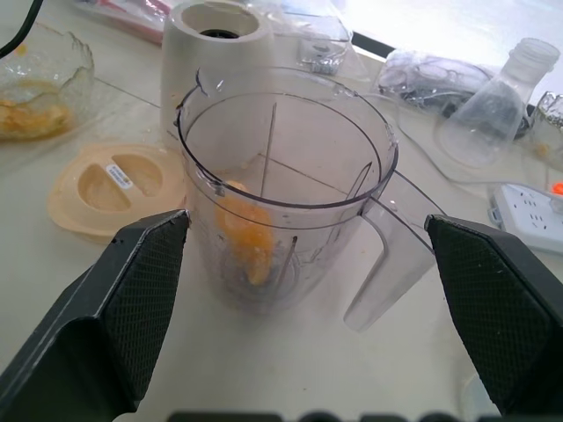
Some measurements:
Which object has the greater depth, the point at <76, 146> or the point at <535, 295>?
The point at <76, 146>.

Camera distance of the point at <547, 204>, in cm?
42.6cm.

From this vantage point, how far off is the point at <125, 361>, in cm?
6.1cm.

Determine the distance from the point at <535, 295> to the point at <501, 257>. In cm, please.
1.1cm.

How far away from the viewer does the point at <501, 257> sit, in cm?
6.9cm.

